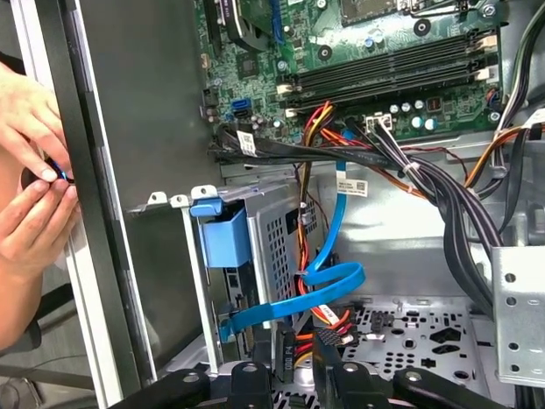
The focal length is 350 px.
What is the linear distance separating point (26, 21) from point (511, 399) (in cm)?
62.1

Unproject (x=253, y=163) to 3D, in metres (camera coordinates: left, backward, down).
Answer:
(0.014, -0.266, -0.031)

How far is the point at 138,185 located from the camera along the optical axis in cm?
23.1

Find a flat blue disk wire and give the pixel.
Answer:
[330,286]

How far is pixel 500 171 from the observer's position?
0.229 m

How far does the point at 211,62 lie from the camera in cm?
33.3

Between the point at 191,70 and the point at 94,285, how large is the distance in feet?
1.111

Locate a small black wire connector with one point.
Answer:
(290, 349)

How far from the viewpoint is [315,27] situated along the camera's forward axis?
0.952ft

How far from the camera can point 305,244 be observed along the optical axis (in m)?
0.266

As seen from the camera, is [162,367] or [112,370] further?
[112,370]

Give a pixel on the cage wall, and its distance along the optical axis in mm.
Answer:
(278,234), 230 mm

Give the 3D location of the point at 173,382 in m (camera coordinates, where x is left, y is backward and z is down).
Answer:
(0.029, -0.101, 0.053)

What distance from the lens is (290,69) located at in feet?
0.999

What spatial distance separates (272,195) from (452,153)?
14.8cm

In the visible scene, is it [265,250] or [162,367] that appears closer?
[265,250]

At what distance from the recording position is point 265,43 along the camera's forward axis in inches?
11.15

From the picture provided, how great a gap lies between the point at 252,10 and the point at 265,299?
0.208 m

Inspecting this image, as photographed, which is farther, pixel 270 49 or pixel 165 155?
pixel 270 49

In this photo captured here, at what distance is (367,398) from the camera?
0.295ft
